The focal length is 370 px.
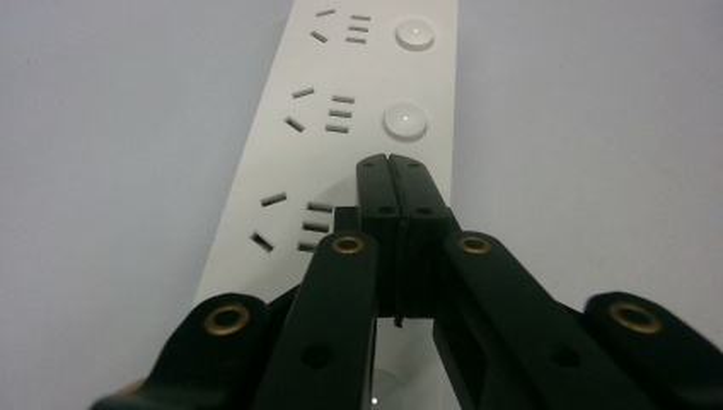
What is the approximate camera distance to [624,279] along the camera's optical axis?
13.8cm

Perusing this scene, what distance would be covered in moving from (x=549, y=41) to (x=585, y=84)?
0.031 meters

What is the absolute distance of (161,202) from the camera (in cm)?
14.7

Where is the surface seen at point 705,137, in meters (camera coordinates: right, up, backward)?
(0.156, 0.031, -0.167)

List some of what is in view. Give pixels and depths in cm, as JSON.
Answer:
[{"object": "strip", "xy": [375, 69], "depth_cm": 14.0}, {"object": "round button", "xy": [403, 122], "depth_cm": 12.8}]

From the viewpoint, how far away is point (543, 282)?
137mm

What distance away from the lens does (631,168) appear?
159 mm

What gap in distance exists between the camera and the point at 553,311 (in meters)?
0.059

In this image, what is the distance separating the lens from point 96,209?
0.145 metres

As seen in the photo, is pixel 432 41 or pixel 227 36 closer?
pixel 432 41

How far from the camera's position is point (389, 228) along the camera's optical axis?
0.081 metres

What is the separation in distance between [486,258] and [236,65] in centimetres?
15.9

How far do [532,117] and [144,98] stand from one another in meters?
0.180

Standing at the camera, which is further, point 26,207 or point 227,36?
point 227,36

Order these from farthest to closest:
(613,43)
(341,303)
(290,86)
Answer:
(613,43) > (290,86) > (341,303)

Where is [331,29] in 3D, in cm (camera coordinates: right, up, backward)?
(-1.2, 7.1, -14.9)

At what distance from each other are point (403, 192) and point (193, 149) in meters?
0.109

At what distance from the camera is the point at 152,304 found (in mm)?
130
